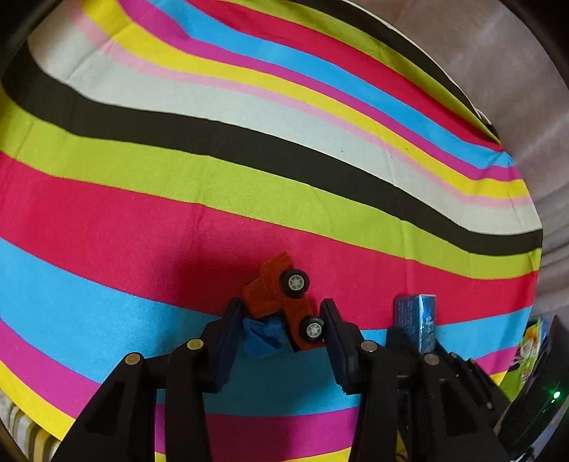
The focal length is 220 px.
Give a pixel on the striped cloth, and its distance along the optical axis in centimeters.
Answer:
(178,213), 13.1 centimeters

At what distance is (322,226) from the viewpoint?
16.5 cm

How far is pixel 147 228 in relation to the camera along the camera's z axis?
0.121 m

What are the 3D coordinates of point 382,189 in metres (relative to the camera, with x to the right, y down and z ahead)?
(0.108, -0.059, 0.209)

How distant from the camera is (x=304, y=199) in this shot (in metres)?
0.167

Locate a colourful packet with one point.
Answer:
(530,348)

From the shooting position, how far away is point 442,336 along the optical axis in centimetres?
18.4

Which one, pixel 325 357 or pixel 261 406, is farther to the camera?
pixel 325 357

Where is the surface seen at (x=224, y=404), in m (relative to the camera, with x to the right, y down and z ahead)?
(-0.034, 0.096, 0.104)

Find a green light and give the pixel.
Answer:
(556,394)

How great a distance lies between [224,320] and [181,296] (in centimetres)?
3.9

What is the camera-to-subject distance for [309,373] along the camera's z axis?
128mm

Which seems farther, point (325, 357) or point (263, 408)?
point (325, 357)

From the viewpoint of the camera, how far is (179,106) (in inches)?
6.16

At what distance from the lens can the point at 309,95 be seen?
225mm

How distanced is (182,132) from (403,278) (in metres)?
0.234

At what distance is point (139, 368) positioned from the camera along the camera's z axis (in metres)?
0.059

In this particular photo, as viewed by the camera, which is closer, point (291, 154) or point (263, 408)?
point (263, 408)

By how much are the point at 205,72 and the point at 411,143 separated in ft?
1.051

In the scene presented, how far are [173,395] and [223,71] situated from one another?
0.290 m
